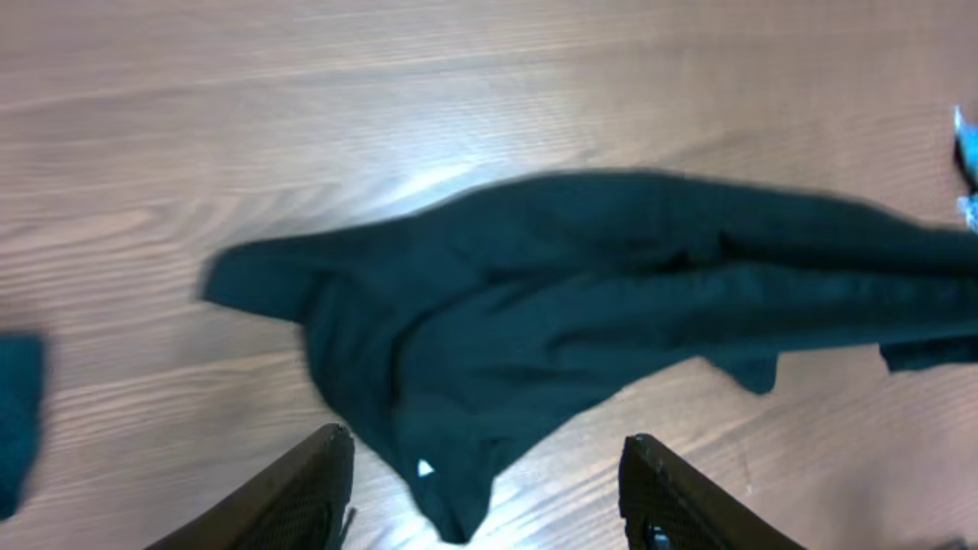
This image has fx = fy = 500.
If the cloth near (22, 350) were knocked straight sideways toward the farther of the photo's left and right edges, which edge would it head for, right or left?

right

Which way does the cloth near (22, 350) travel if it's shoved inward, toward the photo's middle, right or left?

right

